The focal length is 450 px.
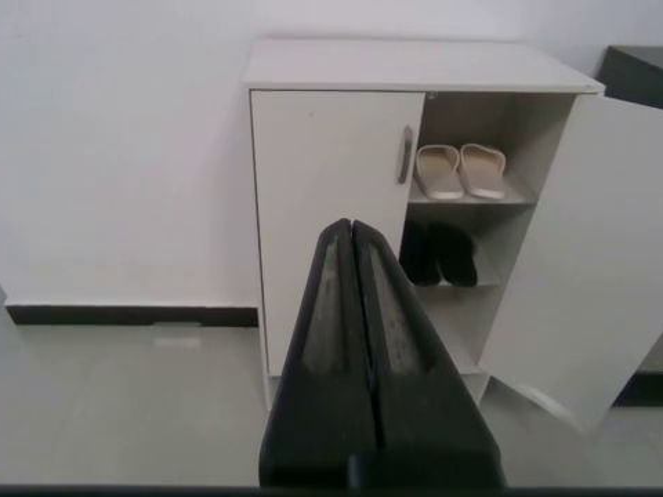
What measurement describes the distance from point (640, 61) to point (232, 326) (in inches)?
42.62

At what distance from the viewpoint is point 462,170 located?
0.87m

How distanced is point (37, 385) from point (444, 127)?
113.5 cm

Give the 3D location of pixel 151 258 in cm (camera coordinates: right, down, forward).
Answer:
(-45.4, 2.6, 112.1)

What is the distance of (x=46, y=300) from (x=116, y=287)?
0.661 ft

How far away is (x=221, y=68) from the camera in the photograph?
85.5cm

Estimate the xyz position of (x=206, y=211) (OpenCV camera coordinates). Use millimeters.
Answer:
(-292, -85, 1046)

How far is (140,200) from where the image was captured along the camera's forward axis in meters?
1.02

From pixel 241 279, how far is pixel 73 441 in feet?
1.73

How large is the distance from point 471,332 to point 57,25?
1060 millimetres

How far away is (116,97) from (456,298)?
3.047ft

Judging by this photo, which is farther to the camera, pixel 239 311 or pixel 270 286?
pixel 239 311

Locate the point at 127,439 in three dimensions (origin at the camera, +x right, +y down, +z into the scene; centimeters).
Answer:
(-45.8, 43.0, 98.9)

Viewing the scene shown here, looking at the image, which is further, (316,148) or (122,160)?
(122,160)

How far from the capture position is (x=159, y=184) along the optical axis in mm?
994

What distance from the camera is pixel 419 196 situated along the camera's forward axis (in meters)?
0.82

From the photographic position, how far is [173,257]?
1.12 m

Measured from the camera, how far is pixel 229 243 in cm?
110.9

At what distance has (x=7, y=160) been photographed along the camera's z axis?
36.70 inches

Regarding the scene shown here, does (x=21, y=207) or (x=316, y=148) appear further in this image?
(x=21, y=207)

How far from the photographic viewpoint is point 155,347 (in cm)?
118.5

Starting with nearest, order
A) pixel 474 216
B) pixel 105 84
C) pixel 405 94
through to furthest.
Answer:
pixel 405 94
pixel 105 84
pixel 474 216

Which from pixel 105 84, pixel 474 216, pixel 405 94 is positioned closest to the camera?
pixel 405 94
